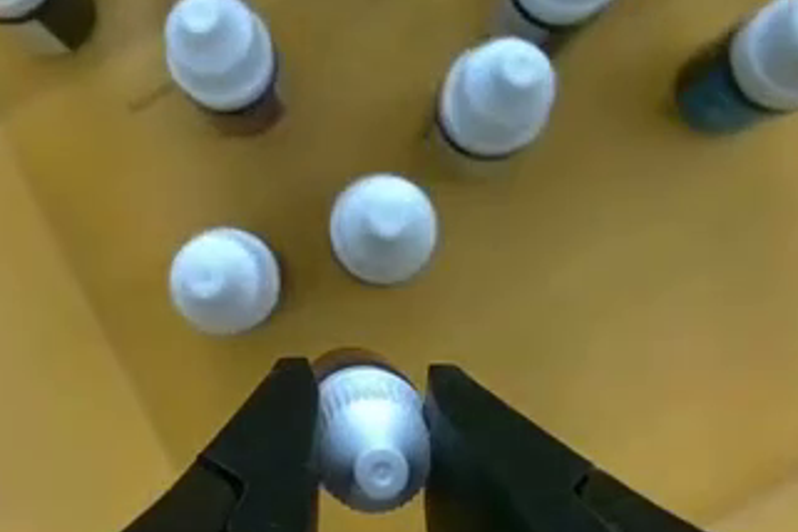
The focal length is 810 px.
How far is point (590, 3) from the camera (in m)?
0.134
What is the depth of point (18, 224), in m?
0.169
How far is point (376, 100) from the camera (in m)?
0.167
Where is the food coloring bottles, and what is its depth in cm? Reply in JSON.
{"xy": [384, 229], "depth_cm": 12.8}
